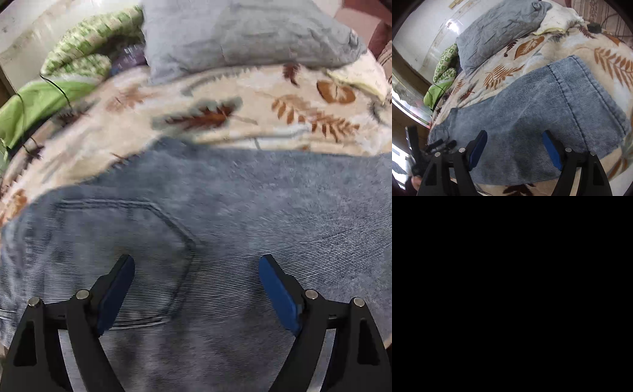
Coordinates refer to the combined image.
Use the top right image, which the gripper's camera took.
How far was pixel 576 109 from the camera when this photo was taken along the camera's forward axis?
10.2cm

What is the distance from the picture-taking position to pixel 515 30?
1.105 ft

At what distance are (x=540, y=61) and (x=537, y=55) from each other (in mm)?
22

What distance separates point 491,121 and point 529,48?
0.291 m

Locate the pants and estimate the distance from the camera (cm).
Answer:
[542, 108], 12.7 cm

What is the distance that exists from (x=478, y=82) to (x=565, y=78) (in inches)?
13.04

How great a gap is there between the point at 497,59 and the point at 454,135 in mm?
352

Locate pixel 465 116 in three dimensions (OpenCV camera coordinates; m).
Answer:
(-0.142, 0.031, 0.244)

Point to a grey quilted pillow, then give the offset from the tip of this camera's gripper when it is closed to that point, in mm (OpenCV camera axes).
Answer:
[497, 28], offset (-84, -423, 206)

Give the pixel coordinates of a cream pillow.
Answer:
[555, 19]

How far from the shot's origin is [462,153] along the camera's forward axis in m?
0.064

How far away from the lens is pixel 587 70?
0.349 feet

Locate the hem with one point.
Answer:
[603, 96]

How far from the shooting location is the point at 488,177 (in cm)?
10.8

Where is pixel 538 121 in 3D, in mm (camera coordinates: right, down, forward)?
(34, 21, 122)

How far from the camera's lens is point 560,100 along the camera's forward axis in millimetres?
118

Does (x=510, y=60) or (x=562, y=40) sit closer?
(x=562, y=40)

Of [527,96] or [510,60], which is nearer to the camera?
[527,96]

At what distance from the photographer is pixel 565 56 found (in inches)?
7.01

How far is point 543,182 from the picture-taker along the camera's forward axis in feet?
0.293
